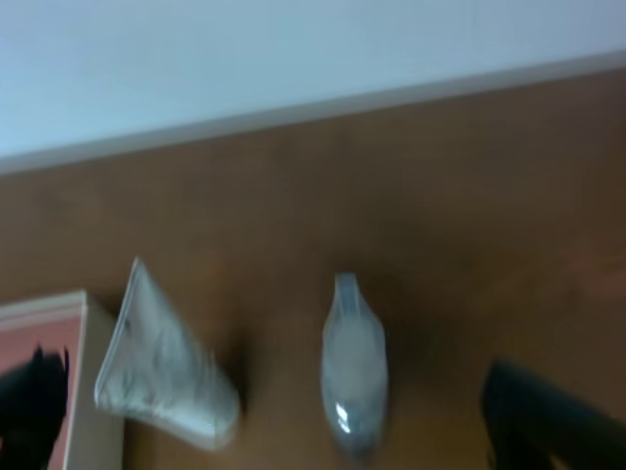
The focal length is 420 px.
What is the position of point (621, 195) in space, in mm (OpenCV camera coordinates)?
(330, -43, 485)

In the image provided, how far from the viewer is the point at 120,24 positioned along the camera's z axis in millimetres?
491

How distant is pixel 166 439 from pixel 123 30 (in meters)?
0.466

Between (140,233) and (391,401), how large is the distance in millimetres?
347

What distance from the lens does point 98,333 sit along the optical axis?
361 mm

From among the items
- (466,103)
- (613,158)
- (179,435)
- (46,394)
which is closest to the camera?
(46,394)

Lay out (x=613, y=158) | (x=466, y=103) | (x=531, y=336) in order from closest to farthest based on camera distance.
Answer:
(x=531, y=336)
(x=613, y=158)
(x=466, y=103)

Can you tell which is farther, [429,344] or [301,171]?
[301,171]

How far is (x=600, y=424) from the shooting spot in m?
0.071

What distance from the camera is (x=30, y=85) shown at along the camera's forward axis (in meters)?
0.532

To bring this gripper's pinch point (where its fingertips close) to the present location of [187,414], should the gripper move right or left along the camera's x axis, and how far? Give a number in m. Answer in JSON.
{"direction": "left", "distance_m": 0.074}

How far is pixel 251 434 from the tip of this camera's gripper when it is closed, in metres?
0.312

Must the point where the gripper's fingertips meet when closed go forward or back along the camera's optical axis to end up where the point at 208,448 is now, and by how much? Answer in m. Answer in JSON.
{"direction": "forward", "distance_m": 0.270}

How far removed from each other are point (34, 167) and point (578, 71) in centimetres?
79.5

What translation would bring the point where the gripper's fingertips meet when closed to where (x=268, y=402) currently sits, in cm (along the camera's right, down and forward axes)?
(-3.2, 11.9, 28.9)

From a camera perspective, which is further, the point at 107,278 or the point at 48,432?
the point at 107,278

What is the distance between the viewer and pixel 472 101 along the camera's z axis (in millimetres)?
593

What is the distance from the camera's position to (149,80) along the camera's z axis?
55.5 cm

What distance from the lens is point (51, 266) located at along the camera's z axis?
0.491m

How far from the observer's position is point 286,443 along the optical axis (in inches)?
14.31

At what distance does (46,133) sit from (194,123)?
0.734 ft

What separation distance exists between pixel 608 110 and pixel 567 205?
0.173 metres

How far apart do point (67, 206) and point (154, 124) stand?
17.4cm

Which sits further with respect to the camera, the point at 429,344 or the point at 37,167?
the point at 37,167

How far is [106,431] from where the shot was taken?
13.44 inches

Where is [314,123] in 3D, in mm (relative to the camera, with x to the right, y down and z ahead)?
(1, -157, 597)

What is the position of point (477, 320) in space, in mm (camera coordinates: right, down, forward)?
(154, 81, 415)
